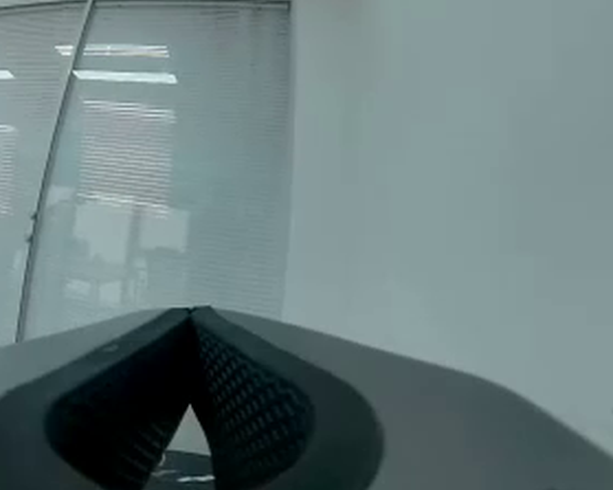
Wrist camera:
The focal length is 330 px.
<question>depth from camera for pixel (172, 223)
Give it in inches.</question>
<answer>50.9 in</answer>
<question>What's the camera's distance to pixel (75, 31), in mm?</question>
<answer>1200 mm</answer>
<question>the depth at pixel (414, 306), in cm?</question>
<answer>87.8 cm</answer>
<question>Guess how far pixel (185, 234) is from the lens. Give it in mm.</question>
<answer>1302 mm</answer>
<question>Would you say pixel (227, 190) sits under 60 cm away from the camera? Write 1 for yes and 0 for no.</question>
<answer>0</answer>
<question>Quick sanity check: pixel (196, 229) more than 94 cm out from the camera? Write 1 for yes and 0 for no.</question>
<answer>1</answer>
